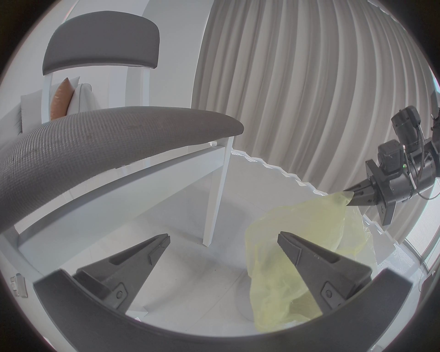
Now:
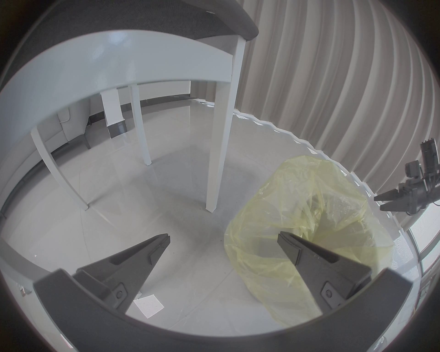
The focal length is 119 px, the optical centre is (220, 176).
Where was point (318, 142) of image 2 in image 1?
[305, 174]
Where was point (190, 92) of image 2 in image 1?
hidden
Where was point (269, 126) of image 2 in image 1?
[259, 162]
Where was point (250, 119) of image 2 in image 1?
[242, 155]
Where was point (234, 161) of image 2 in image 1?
[227, 200]
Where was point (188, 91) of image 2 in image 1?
hidden
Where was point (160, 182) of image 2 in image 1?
[162, 218]
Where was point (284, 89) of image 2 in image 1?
[273, 128]
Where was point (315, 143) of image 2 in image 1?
[302, 175]
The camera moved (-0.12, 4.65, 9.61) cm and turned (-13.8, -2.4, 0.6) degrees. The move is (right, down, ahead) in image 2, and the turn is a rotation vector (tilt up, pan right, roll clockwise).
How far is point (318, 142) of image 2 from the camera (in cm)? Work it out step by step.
Same point in image 1: (305, 174)
Lens distortion: too large to triangulate
Estimated depth: about 86.7 cm
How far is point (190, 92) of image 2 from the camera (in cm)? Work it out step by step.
Same point in image 1: hidden, so can't triangulate
Estimated depth: about 161.1 cm
